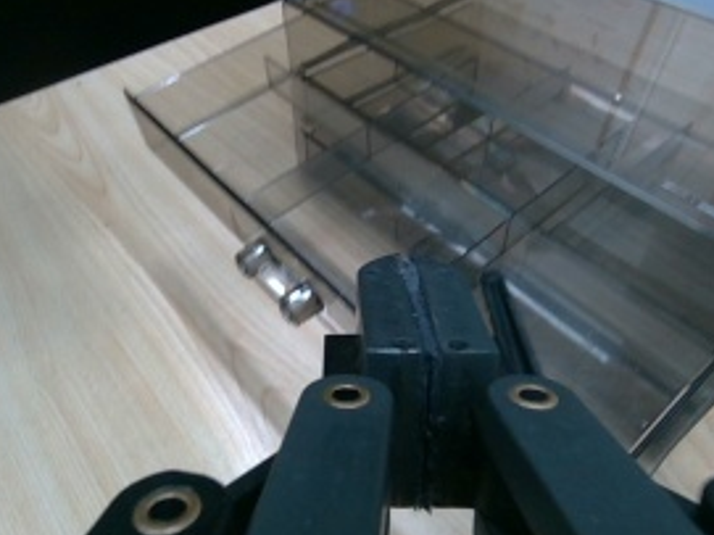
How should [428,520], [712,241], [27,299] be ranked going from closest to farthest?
[712,241] → [428,520] → [27,299]

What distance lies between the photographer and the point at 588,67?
299 millimetres

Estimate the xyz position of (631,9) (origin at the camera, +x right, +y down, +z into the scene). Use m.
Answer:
(0.131, -0.123, 0.271)

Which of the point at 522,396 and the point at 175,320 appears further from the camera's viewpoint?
the point at 175,320

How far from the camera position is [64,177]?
344mm

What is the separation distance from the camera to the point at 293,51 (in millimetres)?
279

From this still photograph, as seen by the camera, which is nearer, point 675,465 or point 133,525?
point 133,525

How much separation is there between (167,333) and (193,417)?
4.8 centimetres

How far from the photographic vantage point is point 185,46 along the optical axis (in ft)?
1.46

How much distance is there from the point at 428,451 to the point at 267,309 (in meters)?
0.20

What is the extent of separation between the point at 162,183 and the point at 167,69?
0.13 meters

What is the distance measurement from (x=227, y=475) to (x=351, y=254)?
0.12 metres

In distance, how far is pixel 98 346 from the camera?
0.27 meters

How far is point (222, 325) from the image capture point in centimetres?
27.2

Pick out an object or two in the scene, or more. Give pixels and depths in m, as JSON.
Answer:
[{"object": "small metal knob", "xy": [277, 283], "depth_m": 0.184}]

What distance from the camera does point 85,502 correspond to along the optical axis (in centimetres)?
21.9

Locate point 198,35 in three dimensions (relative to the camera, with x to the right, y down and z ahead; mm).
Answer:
(-127, -187, 458)

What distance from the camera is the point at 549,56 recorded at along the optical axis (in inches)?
12.32
